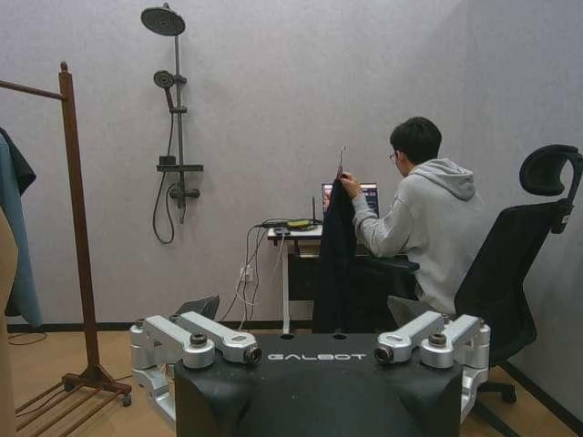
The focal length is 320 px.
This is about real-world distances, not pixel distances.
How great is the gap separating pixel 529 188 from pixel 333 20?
1.649m

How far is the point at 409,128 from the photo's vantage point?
129.9cm

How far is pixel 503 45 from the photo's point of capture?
5.720 feet

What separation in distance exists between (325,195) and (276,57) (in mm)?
966

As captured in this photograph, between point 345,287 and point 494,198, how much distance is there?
109.0cm

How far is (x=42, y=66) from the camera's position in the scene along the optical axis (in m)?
2.005

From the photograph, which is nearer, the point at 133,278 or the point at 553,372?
the point at 553,372

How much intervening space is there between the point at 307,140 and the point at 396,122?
0.613 metres

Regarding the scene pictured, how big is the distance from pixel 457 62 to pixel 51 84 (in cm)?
267.6

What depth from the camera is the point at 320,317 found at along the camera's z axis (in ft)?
4.202

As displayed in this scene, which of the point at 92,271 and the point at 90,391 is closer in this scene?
the point at 90,391

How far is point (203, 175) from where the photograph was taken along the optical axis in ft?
6.990

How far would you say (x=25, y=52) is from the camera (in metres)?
1.992

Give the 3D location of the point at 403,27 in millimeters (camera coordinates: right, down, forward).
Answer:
(738, -1190, 2107)

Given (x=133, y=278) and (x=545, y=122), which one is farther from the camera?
(x=133, y=278)

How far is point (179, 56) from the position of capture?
2049mm

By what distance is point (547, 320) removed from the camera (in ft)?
4.712

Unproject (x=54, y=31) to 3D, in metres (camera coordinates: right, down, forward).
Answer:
(-1.501, -1.103, 1.989)

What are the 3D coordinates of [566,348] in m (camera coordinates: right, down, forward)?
(1.149, 0.599, 1.339)

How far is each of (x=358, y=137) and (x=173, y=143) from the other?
1239 millimetres

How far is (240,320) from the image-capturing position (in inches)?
88.06
